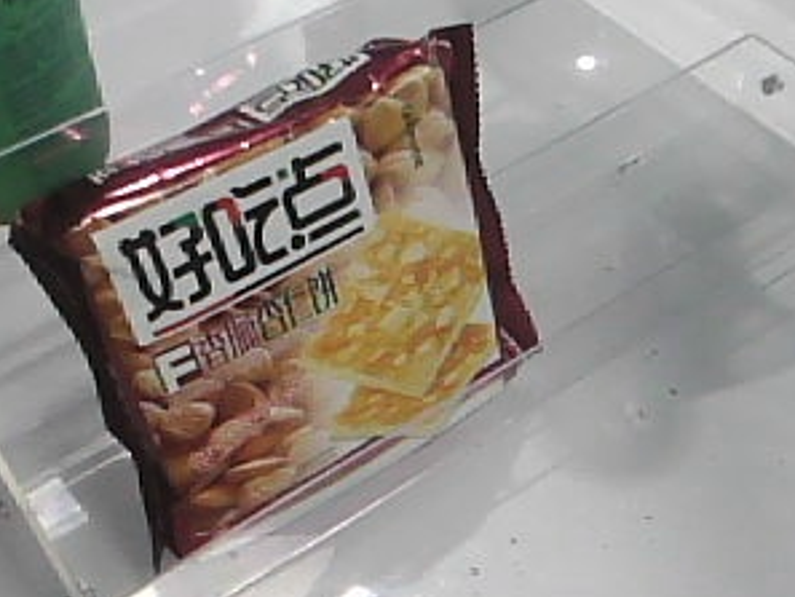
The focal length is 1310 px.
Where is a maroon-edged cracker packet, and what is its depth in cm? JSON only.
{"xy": [282, 287], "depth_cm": 37.3}
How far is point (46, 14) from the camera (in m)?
0.338
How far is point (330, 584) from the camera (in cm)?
41.8
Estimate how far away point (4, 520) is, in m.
0.436
